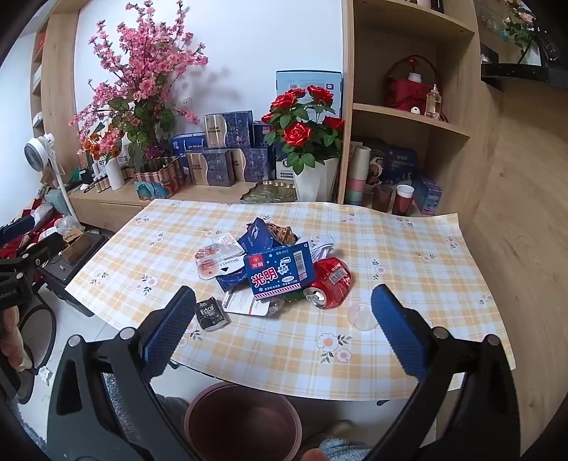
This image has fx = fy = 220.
Question: In this image, is the white flower pot @ (314, 183) narrower than 20 cm? True or false?
Answer: true

Question: What distance is the white plant pot @ (113, 167) from the camera at (centimeters)? Reply in plain English.
Answer: It's 98.9 cm away.

